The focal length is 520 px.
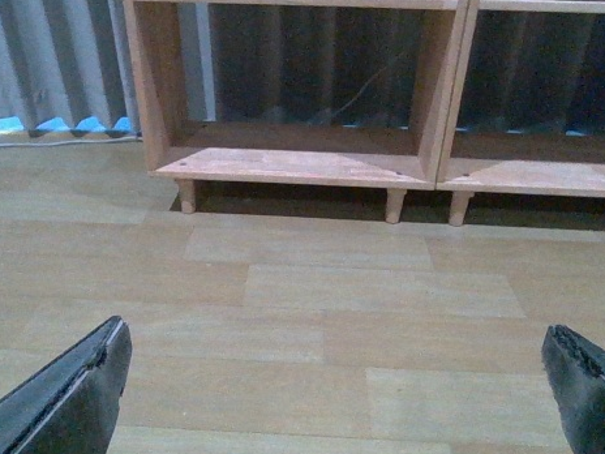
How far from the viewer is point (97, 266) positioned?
974 millimetres

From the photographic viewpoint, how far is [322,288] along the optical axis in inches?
37.44

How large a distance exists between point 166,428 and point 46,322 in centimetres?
31.4

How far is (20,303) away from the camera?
88.8 cm

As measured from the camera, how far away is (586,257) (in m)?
1.05

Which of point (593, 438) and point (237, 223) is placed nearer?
point (593, 438)

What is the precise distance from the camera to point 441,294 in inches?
37.37

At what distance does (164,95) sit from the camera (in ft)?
3.49

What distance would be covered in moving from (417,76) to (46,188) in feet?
2.89

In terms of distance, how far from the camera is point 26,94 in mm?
1297

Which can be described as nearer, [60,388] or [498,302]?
[60,388]

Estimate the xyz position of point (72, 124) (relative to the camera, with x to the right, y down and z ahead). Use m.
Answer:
(-0.603, -0.268, 1.344)

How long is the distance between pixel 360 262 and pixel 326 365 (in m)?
0.27

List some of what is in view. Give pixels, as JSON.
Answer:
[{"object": "shelf", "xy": [303, 158]}]

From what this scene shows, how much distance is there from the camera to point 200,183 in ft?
4.08

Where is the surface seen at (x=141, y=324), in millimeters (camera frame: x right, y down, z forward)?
(-268, 162, 858)

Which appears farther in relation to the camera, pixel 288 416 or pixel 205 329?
pixel 205 329

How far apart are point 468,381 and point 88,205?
858 millimetres
